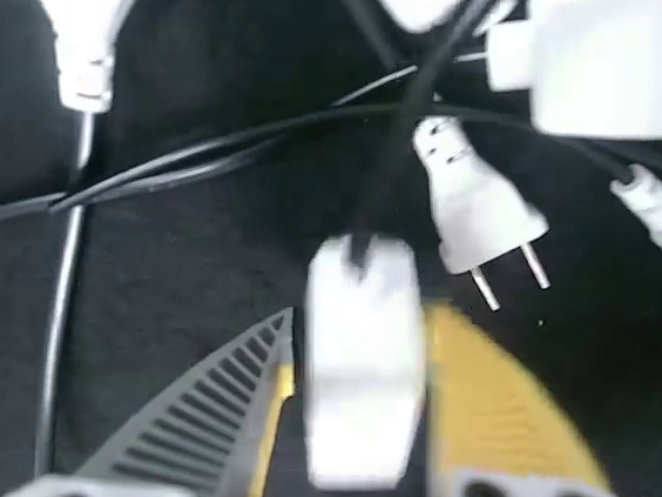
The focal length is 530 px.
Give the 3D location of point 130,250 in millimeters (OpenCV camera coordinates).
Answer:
(-51, 1, 136)

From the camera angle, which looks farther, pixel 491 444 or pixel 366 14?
pixel 366 14

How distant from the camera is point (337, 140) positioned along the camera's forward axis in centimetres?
12.4

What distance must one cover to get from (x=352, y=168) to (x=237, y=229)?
33mm

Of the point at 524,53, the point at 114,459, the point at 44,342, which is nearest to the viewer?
the point at 114,459

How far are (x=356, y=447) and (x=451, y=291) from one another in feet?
0.16

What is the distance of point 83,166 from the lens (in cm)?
12.6

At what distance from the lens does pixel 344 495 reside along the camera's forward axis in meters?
0.18

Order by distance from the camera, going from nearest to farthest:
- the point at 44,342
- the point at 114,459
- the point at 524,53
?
the point at 114,459, the point at 524,53, the point at 44,342

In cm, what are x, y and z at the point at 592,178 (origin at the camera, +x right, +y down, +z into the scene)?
(6.2, -1.7, 12.8)

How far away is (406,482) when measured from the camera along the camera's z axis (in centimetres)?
17.4

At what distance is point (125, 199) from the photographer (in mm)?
130

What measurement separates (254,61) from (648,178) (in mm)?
90

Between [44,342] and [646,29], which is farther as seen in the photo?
[44,342]

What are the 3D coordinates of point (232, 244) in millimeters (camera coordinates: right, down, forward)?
(-25, -1, 136)

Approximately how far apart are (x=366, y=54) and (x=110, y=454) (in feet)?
0.30

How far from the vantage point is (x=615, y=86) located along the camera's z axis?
0.317 feet

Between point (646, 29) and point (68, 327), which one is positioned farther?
point (68, 327)

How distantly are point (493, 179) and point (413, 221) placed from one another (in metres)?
0.02

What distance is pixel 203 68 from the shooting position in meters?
0.12

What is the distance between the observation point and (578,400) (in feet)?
0.52

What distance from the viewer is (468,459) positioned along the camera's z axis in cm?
8.3
